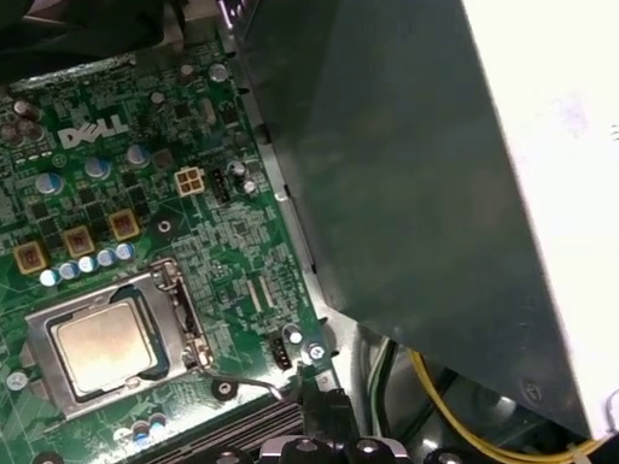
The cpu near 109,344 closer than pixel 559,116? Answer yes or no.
No.
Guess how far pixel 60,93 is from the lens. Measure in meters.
0.189 m.
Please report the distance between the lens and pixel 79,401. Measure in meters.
0.188 m.
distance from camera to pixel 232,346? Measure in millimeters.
210 mm.
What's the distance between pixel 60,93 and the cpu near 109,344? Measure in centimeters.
10.3 cm.
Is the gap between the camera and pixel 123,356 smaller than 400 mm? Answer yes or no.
Yes.
